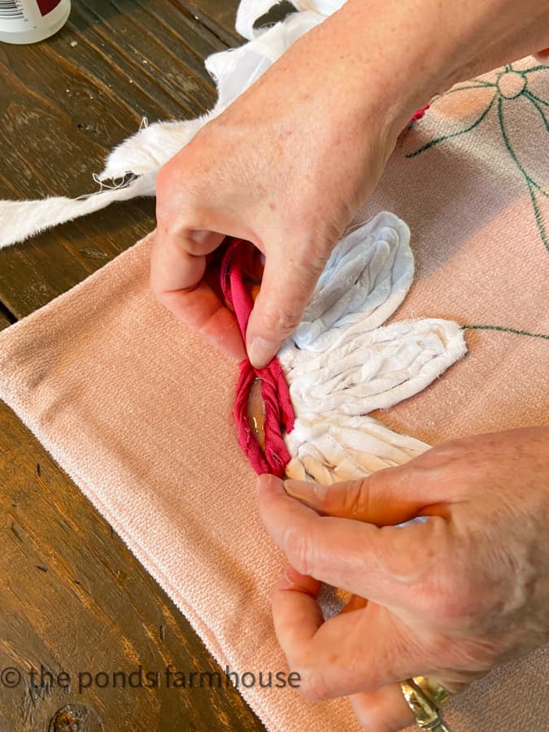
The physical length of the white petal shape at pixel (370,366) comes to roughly 6.8 cm.
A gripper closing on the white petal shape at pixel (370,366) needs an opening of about 3.3 cm.
